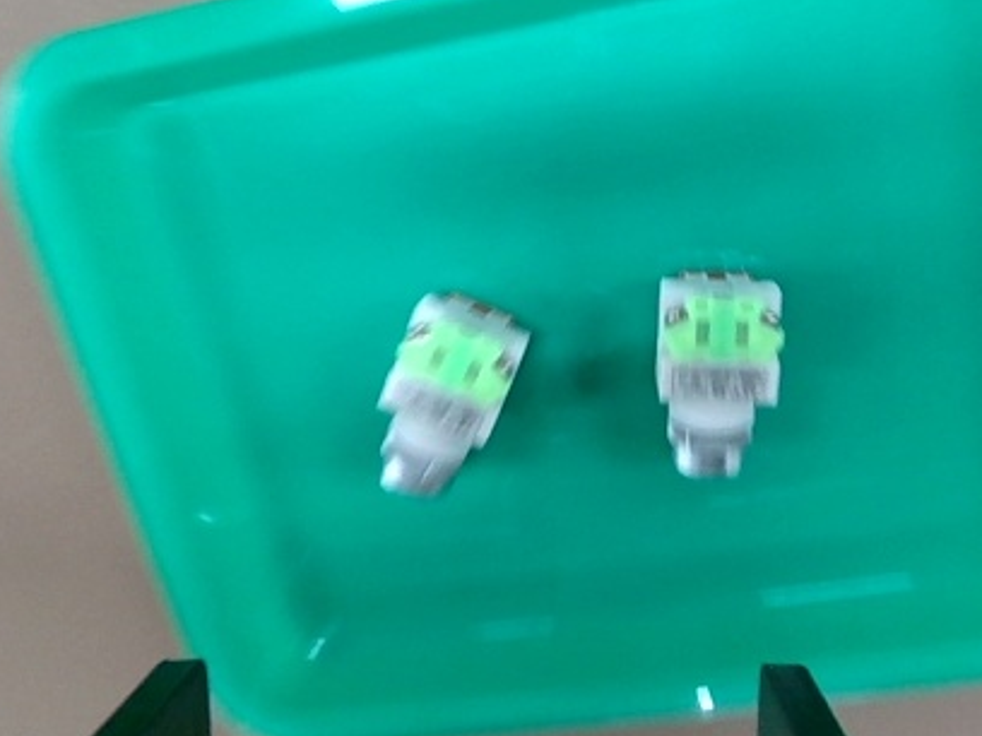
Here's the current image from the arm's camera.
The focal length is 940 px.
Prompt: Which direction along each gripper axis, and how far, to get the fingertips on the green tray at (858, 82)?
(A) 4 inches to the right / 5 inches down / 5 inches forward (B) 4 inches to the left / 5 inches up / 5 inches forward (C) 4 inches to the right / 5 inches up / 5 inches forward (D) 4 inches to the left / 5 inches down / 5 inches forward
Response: (C)

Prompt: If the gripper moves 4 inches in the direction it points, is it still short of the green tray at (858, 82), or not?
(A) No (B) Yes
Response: (B)

